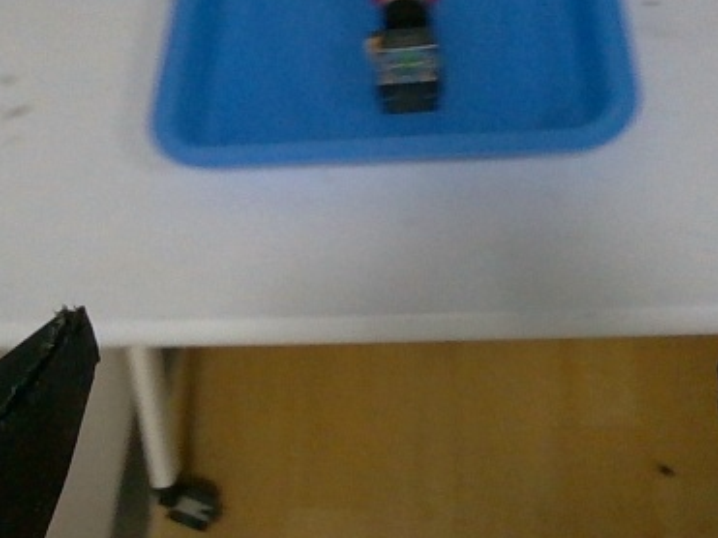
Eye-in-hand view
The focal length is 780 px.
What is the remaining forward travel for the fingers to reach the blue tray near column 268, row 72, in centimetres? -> About 35.6 centimetres.
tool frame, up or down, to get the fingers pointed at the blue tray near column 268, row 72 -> It's down in the gripper's frame.
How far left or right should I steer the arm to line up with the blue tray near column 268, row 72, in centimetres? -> Around 4.3 centimetres left.
